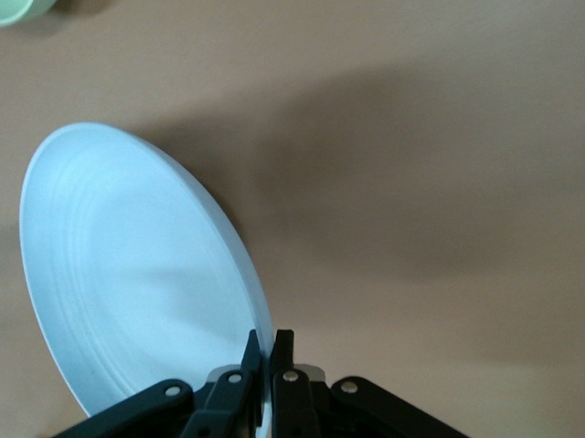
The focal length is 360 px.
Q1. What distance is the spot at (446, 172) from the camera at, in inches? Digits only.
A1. 12.0

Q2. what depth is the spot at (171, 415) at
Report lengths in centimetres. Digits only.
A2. 10.3

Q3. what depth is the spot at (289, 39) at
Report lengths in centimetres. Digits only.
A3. 29.3

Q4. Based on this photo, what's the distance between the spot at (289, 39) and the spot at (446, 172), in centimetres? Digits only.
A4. 17.4

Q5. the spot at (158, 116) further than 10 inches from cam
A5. Yes

